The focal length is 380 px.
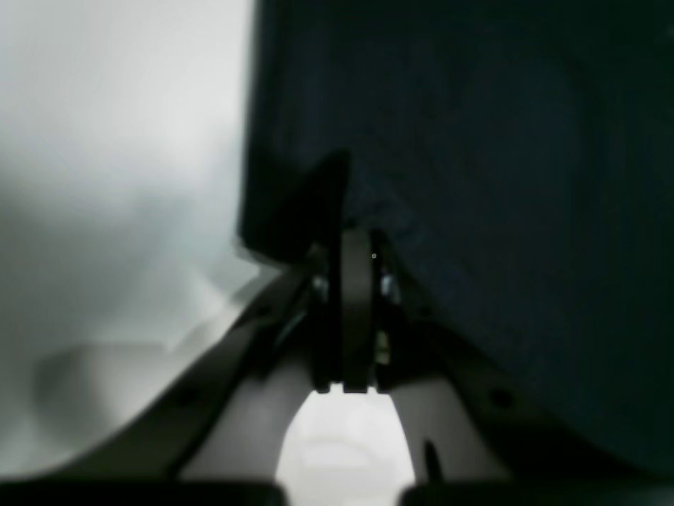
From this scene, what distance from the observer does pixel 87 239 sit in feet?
0.542

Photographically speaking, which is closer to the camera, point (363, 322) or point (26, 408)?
point (363, 322)

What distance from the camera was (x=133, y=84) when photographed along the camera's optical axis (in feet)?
0.562

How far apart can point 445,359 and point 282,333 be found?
3.3 cm

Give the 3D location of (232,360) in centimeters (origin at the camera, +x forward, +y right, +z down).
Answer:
(7.0, -1.9, 2.0)

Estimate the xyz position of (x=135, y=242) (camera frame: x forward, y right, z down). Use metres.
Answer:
(0.168, -0.087, -0.005)

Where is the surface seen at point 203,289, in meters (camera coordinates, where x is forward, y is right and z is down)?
(0.172, -0.059, 0.016)

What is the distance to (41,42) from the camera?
0.549 feet

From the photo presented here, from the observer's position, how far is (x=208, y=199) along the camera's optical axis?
0.175m

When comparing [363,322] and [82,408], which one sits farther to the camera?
[82,408]

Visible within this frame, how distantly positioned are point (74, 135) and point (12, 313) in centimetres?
8.0

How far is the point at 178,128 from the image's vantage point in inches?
6.84

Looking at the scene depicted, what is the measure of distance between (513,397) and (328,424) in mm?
122

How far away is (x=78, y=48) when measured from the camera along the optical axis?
0.169 m

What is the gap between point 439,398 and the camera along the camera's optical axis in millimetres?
70

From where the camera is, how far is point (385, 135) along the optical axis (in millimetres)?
178

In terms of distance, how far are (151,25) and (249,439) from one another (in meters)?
0.184

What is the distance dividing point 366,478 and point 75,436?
12.6cm

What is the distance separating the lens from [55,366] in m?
0.163

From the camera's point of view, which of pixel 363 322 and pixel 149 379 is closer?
pixel 363 322

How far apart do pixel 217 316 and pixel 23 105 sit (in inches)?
4.82
